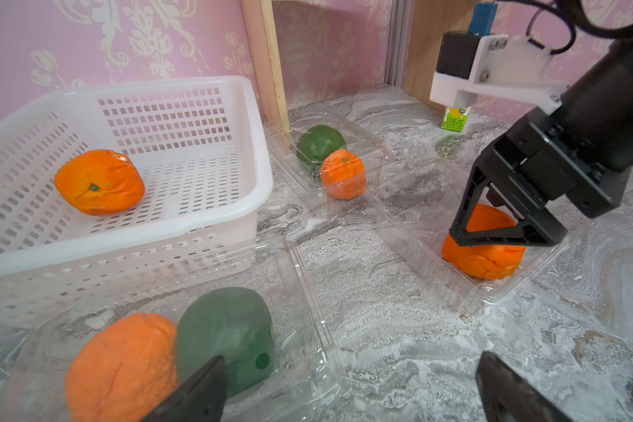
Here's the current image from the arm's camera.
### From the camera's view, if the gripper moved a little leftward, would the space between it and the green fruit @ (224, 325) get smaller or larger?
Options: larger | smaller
smaller

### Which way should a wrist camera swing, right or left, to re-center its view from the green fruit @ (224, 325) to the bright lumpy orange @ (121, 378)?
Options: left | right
left

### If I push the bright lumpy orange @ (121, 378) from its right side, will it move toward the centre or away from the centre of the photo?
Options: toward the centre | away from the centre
away from the centre

